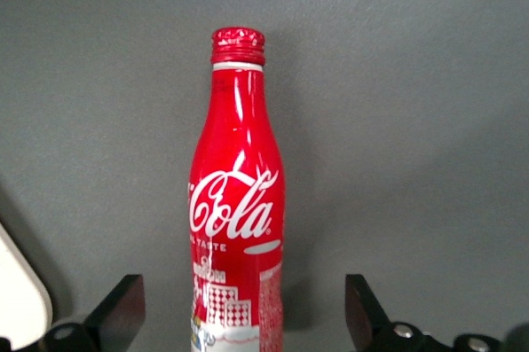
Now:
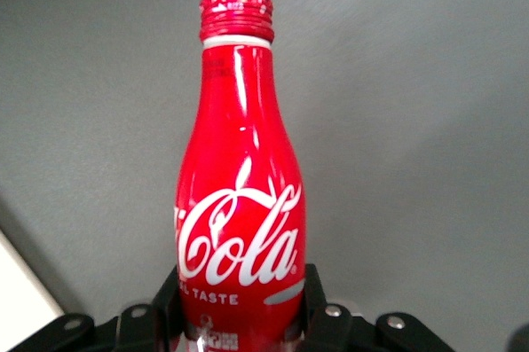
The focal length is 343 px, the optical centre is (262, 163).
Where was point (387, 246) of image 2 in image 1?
[403, 240]
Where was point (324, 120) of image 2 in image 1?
[340, 94]
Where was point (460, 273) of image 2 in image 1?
[485, 275]
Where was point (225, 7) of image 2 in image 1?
moved
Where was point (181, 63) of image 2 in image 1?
[183, 23]
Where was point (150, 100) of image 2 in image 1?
[147, 64]
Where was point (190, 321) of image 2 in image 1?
moved
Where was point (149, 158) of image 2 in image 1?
[144, 128]
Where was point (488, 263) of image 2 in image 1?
[519, 267]
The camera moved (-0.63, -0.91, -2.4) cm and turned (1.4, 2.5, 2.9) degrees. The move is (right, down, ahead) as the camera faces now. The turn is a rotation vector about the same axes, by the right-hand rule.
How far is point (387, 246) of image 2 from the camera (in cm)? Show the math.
Same point in image 1: (403, 240)
Lens distortion: small
Corrected for the turn = (403, 240) rotated by (-1.4, -2.5, -2.9) degrees = (390, 241)
Disparity in y = 241 − 246 = -5 px, too small to triangulate
Depth ≈ 23.8 cm
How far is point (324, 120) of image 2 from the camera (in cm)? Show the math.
Same point in image 1: (340, 94)
Lens distortion: small
Corrected for the turn = (340, 94) rotated by (-1.4, -2.5, -2.9) degrees = (321, 100)
Disparity in y = 100 − 120 = -20 px
Pixels from centre = 100 − 163 = -63 px
Depth = (focal length × move down − pixels from centre × move ahead) ÷ disparity = (343 × (-0.91) − (-63) × (-2.4)) ÷ (-20) = (-312.13 − 151.2) ÷ (-20) = -463.33 ÷ (-20) = 23.2 cm
